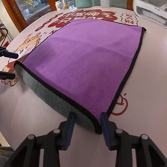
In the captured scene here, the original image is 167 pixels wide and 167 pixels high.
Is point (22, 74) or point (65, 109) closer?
point (65, 109)

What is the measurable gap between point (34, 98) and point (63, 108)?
0.265 feet

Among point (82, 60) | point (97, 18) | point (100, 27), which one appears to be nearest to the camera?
point (82, 60)

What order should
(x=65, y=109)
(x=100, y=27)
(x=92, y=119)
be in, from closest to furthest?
(x=92, y=119) < (x=65, y=109) < (x=100, y=27)

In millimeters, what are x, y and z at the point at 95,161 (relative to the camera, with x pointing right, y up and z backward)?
(18, -119, -95)

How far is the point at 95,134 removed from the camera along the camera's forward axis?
117 mm

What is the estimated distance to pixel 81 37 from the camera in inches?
9.13

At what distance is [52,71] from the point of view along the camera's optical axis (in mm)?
184

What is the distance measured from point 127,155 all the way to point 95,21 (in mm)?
385

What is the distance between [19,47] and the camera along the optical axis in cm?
32.1

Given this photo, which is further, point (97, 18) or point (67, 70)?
point (97, 18)

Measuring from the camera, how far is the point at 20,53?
280 mm

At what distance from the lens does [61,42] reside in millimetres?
237

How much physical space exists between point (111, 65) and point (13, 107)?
0.829 feet

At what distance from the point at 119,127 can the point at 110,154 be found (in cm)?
4.5

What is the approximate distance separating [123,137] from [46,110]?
0.137 metres

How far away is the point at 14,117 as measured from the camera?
15.3 cm

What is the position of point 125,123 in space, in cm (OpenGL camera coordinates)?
(6.6, -6.2, -11.6)

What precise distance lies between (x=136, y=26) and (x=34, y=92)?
39.2 cm

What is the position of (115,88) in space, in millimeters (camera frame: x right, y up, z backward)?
(54, -8, -143)

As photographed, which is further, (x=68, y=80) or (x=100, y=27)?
(x=100, y=27)

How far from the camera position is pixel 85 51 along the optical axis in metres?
0.197

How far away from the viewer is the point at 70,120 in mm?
95
